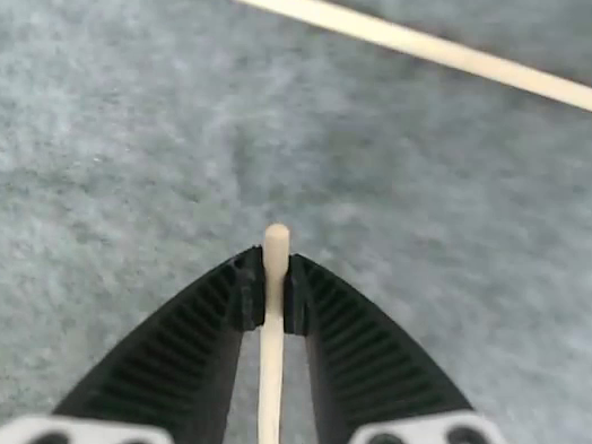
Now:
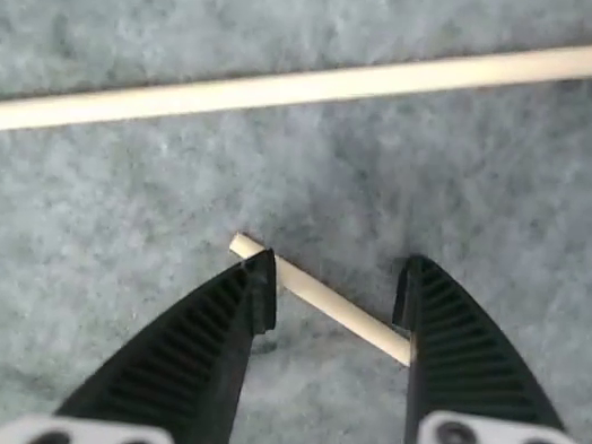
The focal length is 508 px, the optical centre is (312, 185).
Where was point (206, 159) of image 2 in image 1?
out of view
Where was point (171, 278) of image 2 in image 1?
[137, 18]
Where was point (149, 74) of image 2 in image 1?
out of view
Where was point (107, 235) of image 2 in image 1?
out of view
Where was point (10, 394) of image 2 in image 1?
[37, 198]
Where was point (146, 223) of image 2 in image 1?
out of view
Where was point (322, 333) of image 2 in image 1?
[296, 36]
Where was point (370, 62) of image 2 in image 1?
out of view
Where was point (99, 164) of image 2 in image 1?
out of view
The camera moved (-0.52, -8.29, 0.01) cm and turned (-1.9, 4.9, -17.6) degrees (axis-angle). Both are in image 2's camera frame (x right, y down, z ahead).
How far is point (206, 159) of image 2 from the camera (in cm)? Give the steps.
Same point in image 1: out of view, so can't triangulate
Estimated depth ≈ 11.4 cm
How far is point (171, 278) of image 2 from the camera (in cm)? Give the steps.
Same point in image 1: (137, 18)
Lens distortion: small
Corrected for the turn = (137, 18) rotated by (1.9, -4.9, 17.6) degrees = (150, -60)
Shift in y = -60 - 278 = -338 px
Pixels from centre = -60 - 185 = -245 px
Depth = (focal length × move down - pixels from centre × move ahead) / shift = (508 × (-8.29) - (-245) × 0.01) / (-338) = (-4211.32 - (-2.45)) / (-338) = -4208.87 / (-338) = 12.5 cm
